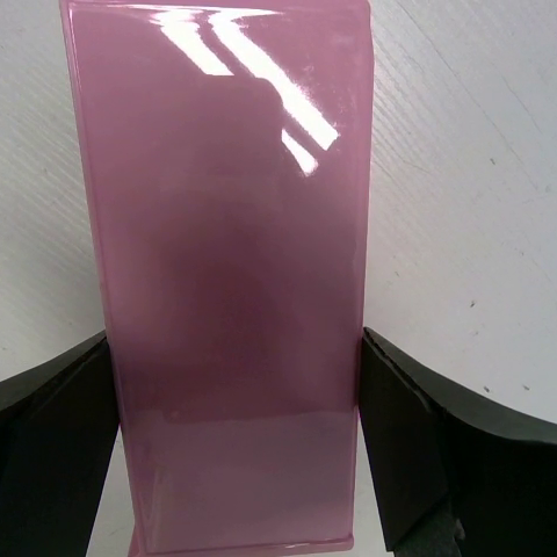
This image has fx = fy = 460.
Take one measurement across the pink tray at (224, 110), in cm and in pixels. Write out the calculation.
True size: about 6.8 cm
Opposite edges: (101, 277), (363, 277)
Apparent size = 363 - 101 = 262 px
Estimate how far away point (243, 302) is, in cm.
12.0
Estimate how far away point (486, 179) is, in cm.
20.2
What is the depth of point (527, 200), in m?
0.206
